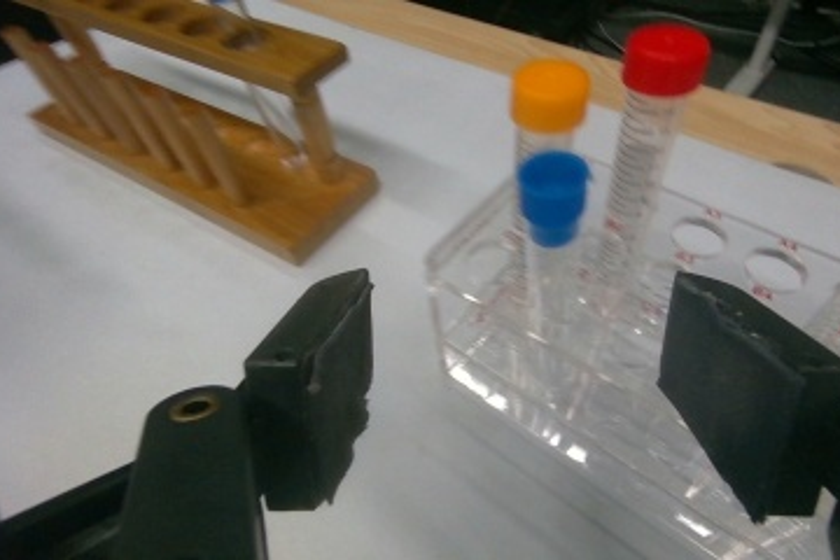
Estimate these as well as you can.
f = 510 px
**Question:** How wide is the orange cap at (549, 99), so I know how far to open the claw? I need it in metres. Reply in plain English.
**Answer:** The estimated width of the orange cap at (549, 99) is 0.019 m.

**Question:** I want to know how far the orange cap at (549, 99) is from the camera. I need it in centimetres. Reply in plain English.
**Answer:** In this image, the depth of the orange cap at (549, 99) is roughly 12.8 cm.

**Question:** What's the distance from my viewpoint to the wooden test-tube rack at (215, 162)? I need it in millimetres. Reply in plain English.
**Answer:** The z-distance from the camera to the wooden test-tube rack at (215, 162) is 240 mm.

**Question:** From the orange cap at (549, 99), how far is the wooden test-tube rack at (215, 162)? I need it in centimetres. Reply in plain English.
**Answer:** In the real scene, the orange cap at (549, 99) and the wooden test-tube rack at (215, 162) are separated by 18.0 cm, point to point.

